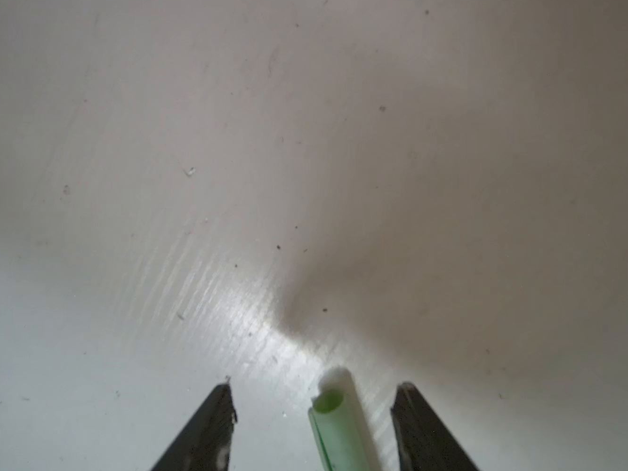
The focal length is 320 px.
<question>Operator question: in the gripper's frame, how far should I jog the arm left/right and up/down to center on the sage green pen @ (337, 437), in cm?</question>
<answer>1.0 right / 2.9 down</answer>
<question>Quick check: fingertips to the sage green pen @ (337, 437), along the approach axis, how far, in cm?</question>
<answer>0.8</answer>
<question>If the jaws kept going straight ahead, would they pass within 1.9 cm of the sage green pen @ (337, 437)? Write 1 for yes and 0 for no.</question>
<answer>0</answer>
